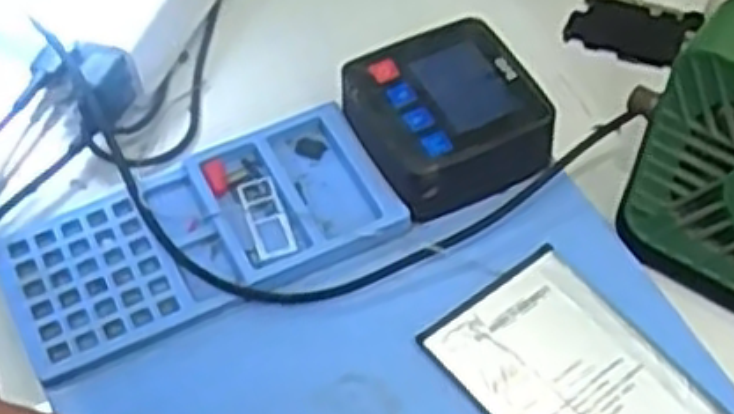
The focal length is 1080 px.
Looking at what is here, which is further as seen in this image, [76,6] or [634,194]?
[76,6]

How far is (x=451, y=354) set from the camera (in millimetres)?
389

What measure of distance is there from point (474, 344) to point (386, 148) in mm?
85

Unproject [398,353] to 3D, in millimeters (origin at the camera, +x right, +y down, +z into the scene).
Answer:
(12, 54, 396)

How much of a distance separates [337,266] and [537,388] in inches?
3.60

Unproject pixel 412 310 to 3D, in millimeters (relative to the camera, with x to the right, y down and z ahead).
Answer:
(17, 39, 403)

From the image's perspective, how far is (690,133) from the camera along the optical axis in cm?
36.4

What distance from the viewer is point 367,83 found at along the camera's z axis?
0.437 meters

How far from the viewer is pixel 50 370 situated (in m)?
0.393

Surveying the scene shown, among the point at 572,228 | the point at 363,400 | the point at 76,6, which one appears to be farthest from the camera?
the point at 76,6

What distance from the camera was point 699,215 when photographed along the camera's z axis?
0.385m

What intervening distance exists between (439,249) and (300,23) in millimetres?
173

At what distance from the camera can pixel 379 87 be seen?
1.426 feet

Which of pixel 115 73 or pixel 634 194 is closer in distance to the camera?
pixel 634 194

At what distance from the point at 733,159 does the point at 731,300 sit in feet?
0.220

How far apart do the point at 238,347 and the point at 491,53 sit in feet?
0.526

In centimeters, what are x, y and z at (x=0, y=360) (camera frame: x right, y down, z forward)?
(-13.6, 5.7, 40.8)

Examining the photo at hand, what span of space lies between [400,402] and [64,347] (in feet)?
0.408

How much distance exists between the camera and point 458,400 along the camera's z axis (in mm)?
387

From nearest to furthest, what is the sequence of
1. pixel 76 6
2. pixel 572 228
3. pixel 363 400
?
1. pixel 363 400
2. pixel 572 228
3. pixel 76 6

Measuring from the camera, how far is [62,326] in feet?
1.321

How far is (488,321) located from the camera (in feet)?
1.296

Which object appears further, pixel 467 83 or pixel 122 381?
pixel 467 83
